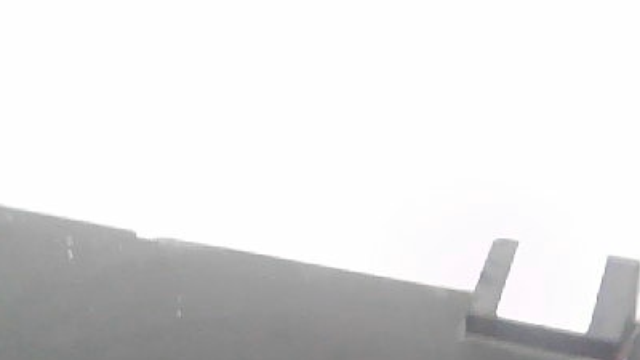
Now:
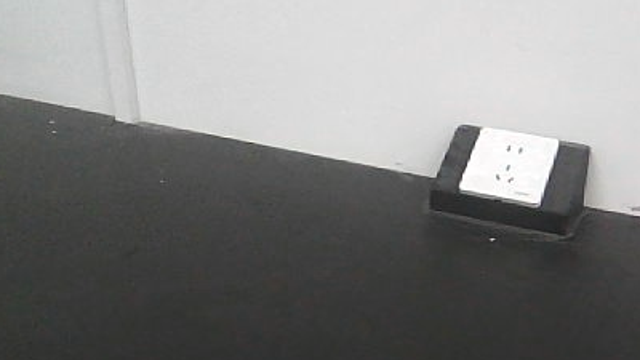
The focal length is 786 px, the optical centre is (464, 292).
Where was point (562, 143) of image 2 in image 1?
[610, 258]
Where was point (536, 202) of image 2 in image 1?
[584, 330]
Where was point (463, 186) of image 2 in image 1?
[502, 311]
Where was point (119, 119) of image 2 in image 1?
[140, 235]
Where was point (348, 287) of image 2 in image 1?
out of view
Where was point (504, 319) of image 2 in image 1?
out of view
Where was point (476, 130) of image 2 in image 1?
[513, 244]
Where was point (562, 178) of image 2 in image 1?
[611, 298]
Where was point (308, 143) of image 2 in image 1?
[334, 257]
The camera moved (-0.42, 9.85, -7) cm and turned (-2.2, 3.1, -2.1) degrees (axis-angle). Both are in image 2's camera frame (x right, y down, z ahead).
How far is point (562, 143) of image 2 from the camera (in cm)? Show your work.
In image 1: (610, 258)
Lens distortion: small
Corrected for the turn = (610, 258) rotated by (2.2, -3.1, 2.1) degrees = (568, 233)
Shift in y = 233 - 143 = 90 px
Pixels from centre = 233 - 292 = -59 px
Depth = (focal length × move down - pixels from centre × move ahead) / shift = (786 × 9.85 - (-59) × (-7)) / 90 = (7742.1 - 413) / 90 = 7329.1 / 90 = 81.4 cm
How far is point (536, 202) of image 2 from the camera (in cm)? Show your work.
In image 1: (584, 330)
Lens distortion: small
Corrected for the turn = (584, 330) rotated by (2.2, -3.1, 2.1) degrees = (540, 303)
Shift in y = 303 - 202 = 101 px
Pixels from centre = 303 - 292 = 11 px
Depth = (focal length × move down - pixels from centre × move ahead) / shift = (786 × 9.85 - 11 × (-7)) / 101 = (7742.1 - (-77)) / 101 = 7819.1 / 101 = 77.4 cm
